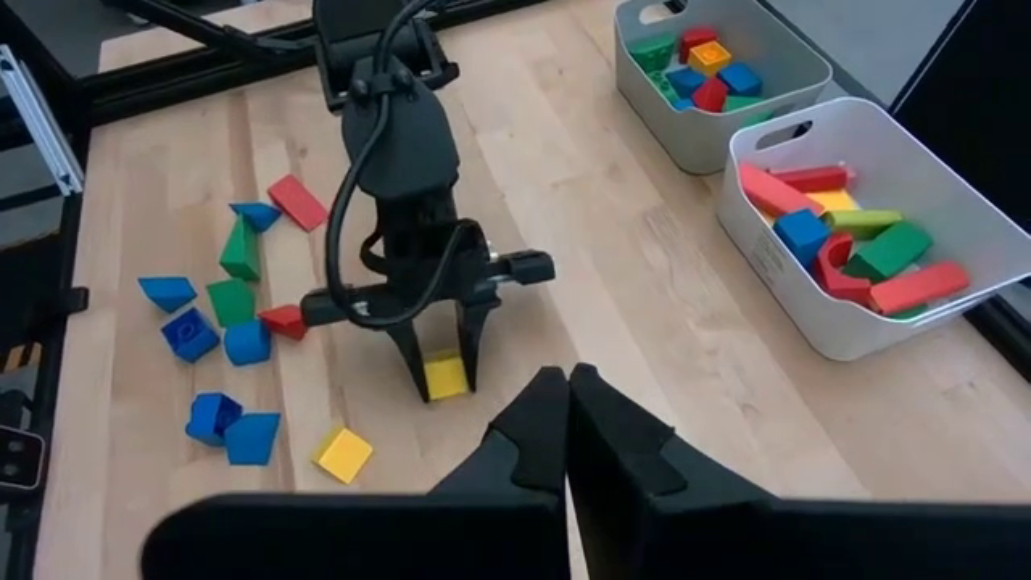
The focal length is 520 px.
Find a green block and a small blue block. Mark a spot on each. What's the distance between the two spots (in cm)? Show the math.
Green block: at (231, 295), depth ≈ 45.1 cm
Small blue block: at (190, 337), depth ≈ 43.4 cm
Difference in the image plane ≈ 4.3 cm
Depth difference = 45.1 - 43.4 = 1.7 cm
Distance = √(difference in the image plane² + depth difference²) = √(4.3² + 1.7²) = 4.6 cm
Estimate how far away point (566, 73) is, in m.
0.619
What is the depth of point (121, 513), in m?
0.382
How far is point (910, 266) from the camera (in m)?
0.423
